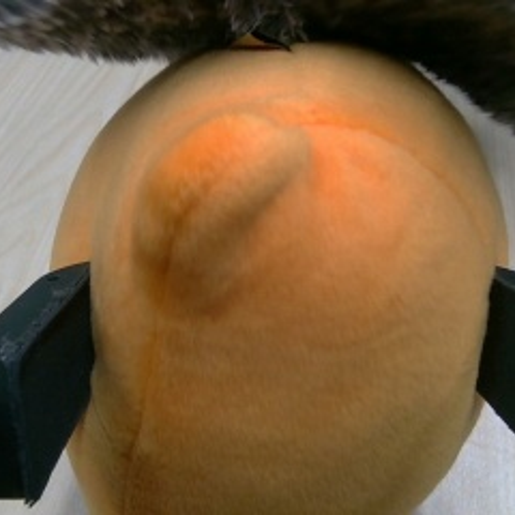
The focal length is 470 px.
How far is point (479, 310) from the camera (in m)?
0.081
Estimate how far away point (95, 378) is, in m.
0.081
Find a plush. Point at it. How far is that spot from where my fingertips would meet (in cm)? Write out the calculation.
Where the fingertips would meet: at (280, 288), depth ≈ 11.4 cm
Plush: at (290, 301), depth ≈ 6.6 cm
Ahead = object depth − fingertip depth = 6.6 − 11.4 = -4.8 cm
Right of the fingertips ≈ -0.2 cm
Down from the fingertips ≈ -0.1 cm
Total distance = √(ahead² + right² + down²) = √((-4.8)² + (-0.2)² + (-0.1)²) = 4.8 cm
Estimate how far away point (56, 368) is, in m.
0.071
